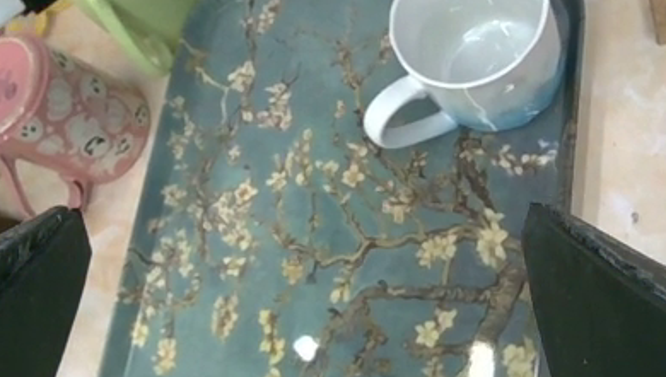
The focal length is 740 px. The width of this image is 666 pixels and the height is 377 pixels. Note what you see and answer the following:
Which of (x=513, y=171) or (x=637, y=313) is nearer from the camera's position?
(x=637, y=313)

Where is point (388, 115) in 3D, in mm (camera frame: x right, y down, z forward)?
(31, -41, 410)

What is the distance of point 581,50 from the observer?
1.436 feet

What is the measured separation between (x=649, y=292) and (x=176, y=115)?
0.508 meters

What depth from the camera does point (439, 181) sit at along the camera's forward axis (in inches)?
18.50

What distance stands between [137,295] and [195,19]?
21.9 centimetres

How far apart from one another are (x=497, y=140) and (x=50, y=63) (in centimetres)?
30.7

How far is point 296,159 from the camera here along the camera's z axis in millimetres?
520

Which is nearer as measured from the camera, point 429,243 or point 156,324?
point 429,243

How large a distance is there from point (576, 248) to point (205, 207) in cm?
44.1

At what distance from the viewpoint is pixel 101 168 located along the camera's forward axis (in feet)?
1.878

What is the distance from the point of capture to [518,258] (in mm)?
439

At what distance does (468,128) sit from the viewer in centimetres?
47.0

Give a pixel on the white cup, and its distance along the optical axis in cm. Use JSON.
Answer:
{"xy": [470, 36], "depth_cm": 47.3}

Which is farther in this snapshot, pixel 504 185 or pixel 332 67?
pixel 332 67

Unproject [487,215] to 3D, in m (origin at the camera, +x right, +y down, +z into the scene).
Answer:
(0.093, 0.016, 0.452)

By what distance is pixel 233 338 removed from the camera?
0.507m

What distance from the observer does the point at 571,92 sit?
445mm
